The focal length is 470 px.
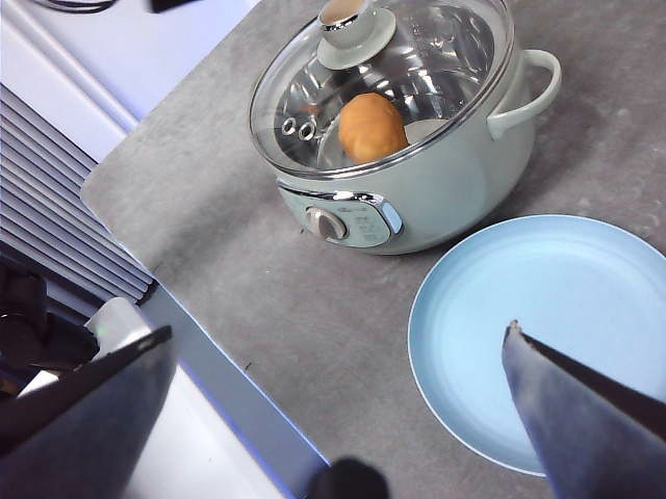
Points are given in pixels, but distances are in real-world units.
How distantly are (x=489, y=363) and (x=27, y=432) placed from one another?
0.340m

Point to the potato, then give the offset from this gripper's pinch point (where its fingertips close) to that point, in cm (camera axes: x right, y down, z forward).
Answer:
(373,126), offset (2.8, -13.5, 28.4)

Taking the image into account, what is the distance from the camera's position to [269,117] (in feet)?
1.509

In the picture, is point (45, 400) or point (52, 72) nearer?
point (45, 400)

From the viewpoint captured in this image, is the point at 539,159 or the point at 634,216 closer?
the point at 634,216

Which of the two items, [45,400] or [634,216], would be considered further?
[634,216]

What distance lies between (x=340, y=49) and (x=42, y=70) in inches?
46.23

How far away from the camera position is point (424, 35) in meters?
0.446

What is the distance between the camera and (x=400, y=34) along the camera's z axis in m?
0.451

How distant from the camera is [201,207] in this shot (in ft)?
2.073

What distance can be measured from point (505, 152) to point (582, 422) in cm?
31.2

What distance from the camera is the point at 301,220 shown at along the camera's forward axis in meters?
0.439

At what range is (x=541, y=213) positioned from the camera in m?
0.423

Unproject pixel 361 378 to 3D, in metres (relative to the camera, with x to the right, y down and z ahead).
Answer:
(0.018, 0.115, 0.409)

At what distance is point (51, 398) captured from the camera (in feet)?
0.288

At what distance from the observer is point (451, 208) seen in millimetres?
386

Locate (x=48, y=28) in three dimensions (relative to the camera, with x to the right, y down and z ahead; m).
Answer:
(-0.734, -0.551, 1.175)

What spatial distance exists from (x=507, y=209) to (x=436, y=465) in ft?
0.764
